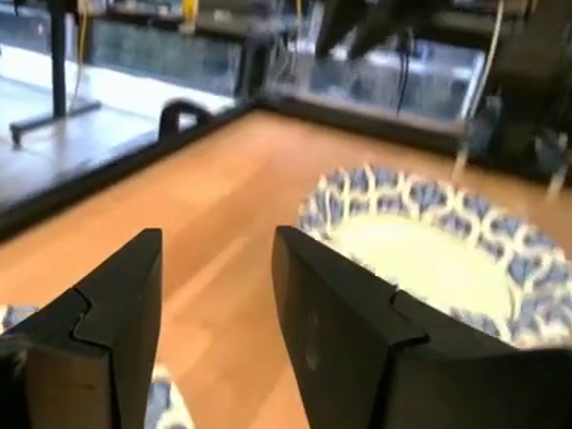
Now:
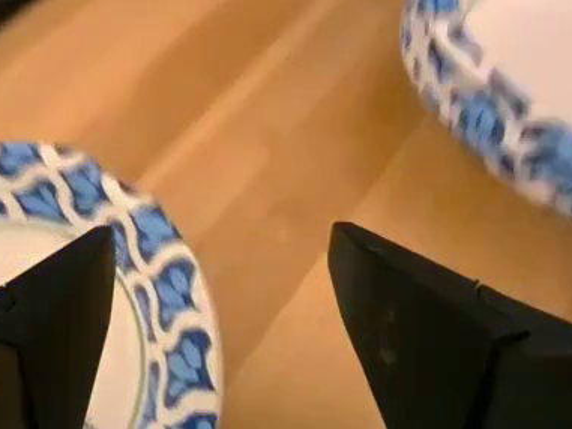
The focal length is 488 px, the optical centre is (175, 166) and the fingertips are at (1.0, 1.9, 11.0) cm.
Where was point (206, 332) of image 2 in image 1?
[187, 426]
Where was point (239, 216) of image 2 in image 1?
[195, 377]
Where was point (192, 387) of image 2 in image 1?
out of view
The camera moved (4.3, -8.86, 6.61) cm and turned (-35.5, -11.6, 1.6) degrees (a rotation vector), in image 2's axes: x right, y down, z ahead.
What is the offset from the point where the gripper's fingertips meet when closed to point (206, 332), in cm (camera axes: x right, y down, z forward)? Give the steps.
In image 1: (187, 426)
Lens distortion: small
With the camera's turn undone = (187, 426) rotated by (35.5, 11.6, -1.6) degrees = (286, 102)
Shift in y = 102 - 332 = -230 px
Pixels from centre = 102 - 166 = -64 px
Depth = (focal length × move down - pixels from centre × move ahead) / shift = (488 × (-8.86) - (-64) × 6.61) / (-230) = (-4323.68 - (-423.04)) / (-230) = -3900.64 / (-230) = 17.0 cm
Right of the camera = (x - centre x) × depth / focal length = (206 - 175) × 17.0 / 488 = 1.1 cm
Down from the camera = (y - centre y) × depth / focal length = (332 - 166) × 17.0 / 488 = 5.8 cm
Offset = (right, down, depth) - fingertips = (1.1, 5.8, 17.0) - (1.0, 1.9, 11.0) = (0.1, 3.9, 6.0) cm
Between the fingers? no
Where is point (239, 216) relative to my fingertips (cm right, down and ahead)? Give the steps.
In image 1: (195, 377)
Lens distortion: small
With the camera's turn undone = (195, 377) rotated by (35.5, 11.6, -1.6) degrees = (296, 60)
Shift in y = 60 - 216 = -156 px
Pixels from centre = 60 - 166 = -106 px
Depth = (focal length × move down - pixels from centre × move ahead) / shift = (488 × (-8.86) - (-106) × 6.61) / (-156) = (-4323.68 - (-700.66)) / (-156) = -3623.02 / (-156) = 23.2 cm
Right of the camera = (x - centre x) × depth / focal length = (239 - 175) × 23.2 / 488 = 3.0 cm
Down from the camera = (y - centre y) × depth / focal length = (216 - 166) × 23.2 / 488 = 2.4 cm
Offset = (right, down, depth) - fingertips = (3.0, 2.4, 23.2) - (1.0, 1.9, 11.0) = (2.0, 0.5, 12.2) cm
Between the fingers? no
